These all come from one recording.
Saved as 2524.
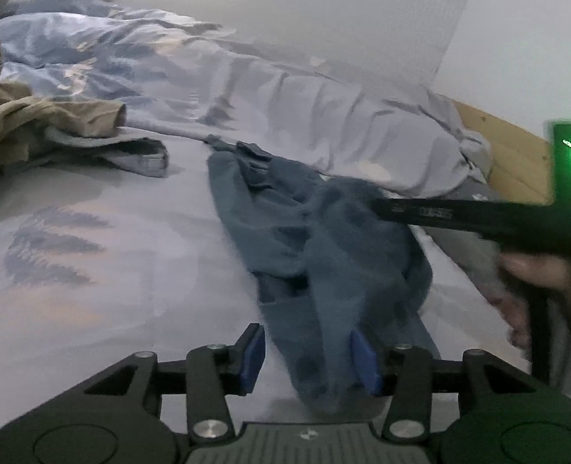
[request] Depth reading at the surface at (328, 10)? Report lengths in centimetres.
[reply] 120.9
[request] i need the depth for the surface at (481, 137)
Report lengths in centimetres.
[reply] 104.8
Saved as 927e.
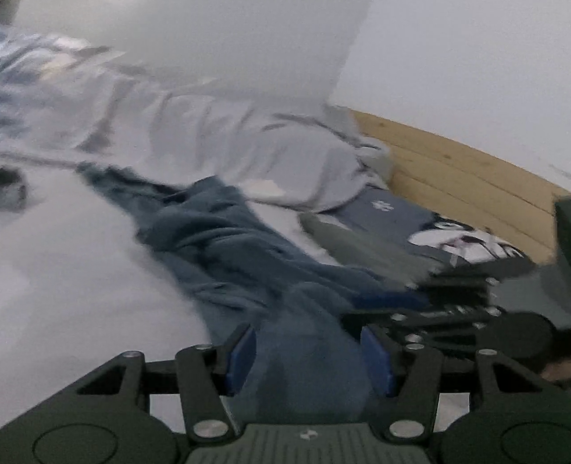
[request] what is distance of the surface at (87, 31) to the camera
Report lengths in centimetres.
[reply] 92.6
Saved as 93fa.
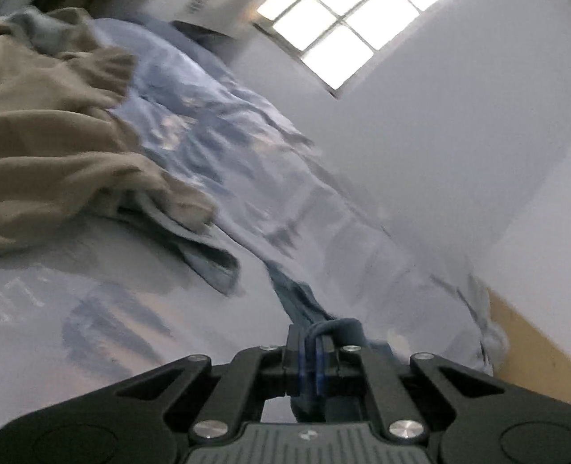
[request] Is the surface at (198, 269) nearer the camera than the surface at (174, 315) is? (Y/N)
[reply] N
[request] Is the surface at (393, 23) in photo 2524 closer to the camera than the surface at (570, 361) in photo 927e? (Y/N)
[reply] N
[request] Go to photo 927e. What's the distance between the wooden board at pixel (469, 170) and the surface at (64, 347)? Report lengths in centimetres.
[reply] 117.1
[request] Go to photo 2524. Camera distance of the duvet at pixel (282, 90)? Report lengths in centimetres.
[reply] 88.5
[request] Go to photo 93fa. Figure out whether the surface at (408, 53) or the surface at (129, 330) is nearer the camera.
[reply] surface at (129, 330)
